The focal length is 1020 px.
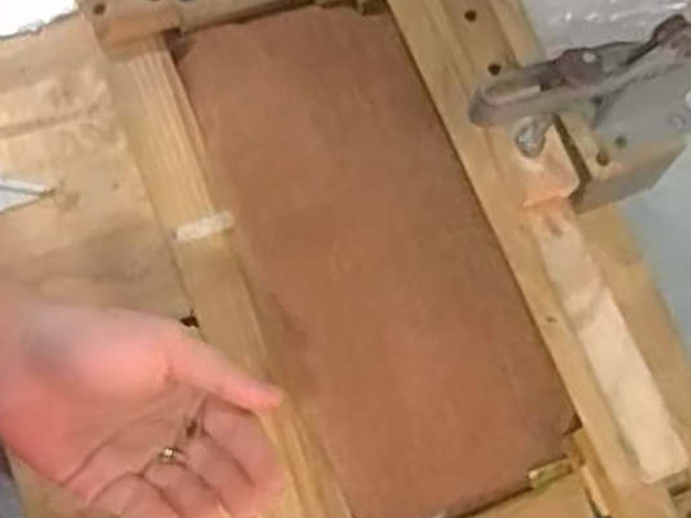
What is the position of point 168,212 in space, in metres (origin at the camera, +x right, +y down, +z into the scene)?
(-0.114, -0.030, 0.670)

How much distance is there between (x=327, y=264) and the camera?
2.068ft

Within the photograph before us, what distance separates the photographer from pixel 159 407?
51.0 centimetres

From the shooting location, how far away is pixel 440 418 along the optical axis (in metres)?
0.62

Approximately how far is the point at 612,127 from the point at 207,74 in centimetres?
27.1

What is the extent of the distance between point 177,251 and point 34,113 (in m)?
0.16

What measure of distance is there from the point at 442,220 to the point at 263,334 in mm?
131

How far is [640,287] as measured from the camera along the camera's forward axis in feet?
2.20

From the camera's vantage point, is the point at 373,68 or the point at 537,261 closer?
the point at 537,261

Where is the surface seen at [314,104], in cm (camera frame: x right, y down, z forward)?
(-2.0, -10.0, 66.7)

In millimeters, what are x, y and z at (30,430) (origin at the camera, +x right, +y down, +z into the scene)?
(-146, 80, 481)

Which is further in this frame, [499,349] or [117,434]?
[499,349]

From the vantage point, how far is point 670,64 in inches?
22.75

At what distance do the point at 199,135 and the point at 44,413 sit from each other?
0.26 metres

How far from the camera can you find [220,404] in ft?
1.66

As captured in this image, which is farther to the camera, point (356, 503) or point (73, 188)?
point (73, 188)

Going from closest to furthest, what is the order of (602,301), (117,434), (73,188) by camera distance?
1. (117,434)
2. (602,301)
3. (73,188)

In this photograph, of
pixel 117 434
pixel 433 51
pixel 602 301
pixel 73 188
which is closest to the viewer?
pixel 117 434

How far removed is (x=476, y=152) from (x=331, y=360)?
0.15 metres

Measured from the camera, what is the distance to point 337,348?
621 millimetres

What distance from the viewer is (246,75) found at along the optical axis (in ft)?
2.27

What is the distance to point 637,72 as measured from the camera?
0.55m

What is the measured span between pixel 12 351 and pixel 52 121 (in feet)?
0.97
